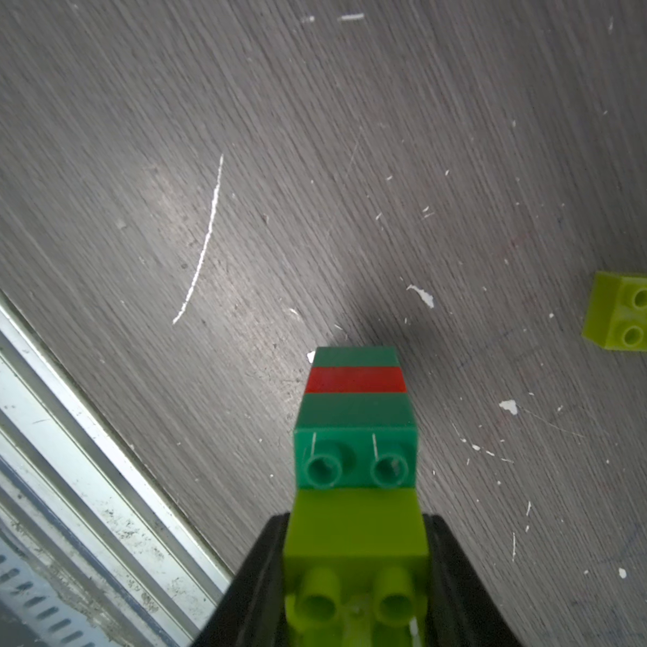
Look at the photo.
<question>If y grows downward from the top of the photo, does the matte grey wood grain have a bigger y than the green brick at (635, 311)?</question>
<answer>no</answer>
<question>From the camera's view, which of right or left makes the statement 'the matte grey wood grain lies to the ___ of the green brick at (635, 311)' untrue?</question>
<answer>right</answer>
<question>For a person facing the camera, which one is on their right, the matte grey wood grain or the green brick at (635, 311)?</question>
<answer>the matte grey wood grain</answer>
